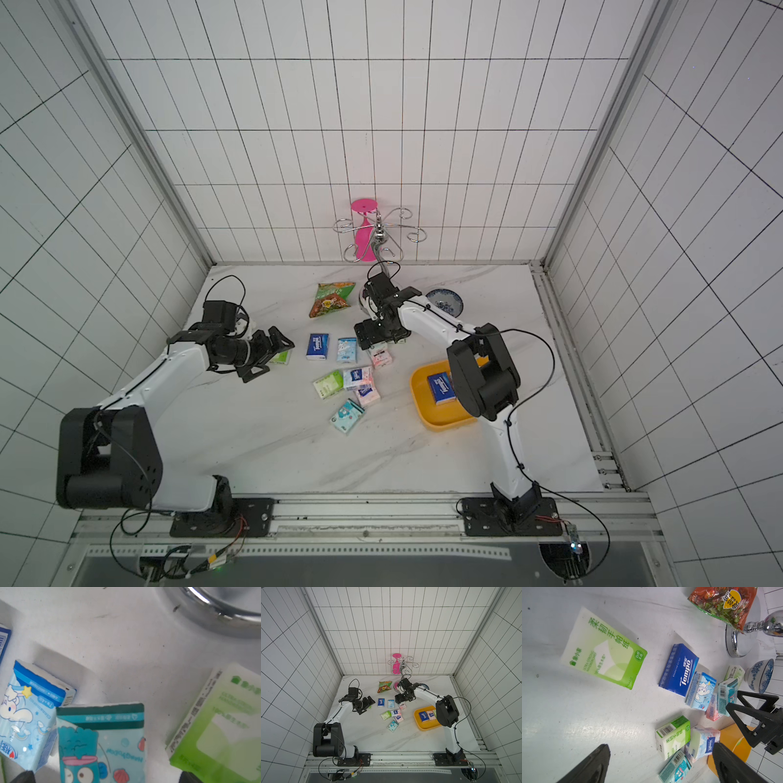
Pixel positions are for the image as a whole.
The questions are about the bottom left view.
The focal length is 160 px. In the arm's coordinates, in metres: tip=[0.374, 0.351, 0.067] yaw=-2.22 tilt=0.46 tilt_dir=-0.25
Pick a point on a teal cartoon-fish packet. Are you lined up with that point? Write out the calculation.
Teal cartoon-fish packet: pixel (101, 757)
Spot straight below the gripper: (107, 781)
Gap right in the image ≈ -0.003 m
Gap up in the image ≈ 0.015 m
Image right, in the arm's axes = (cos(yaw), sin(yaw)) = (cos(-2.22), sin(-2.22)) = (-0.605, -0.797)
Image up, in the arm's axes = (-sin(yaw), cos(yaw)) = (0.797, -0.605)
Move = gap right × image right + gap up × image up = -0.003 × (-0.605, -0.797) + 0.015 × (0.797, -0.605) = (0.014, -0.007) m
New position = tip + move = (0.374, 0.351) + (0.014, -0.007) = (0.388, 0.344) m
Length of the move = √(0.014² + (-0.007)²) = 0.016 m
Lined up (within 0.02 m)? 0.016 < 0.02, so yes
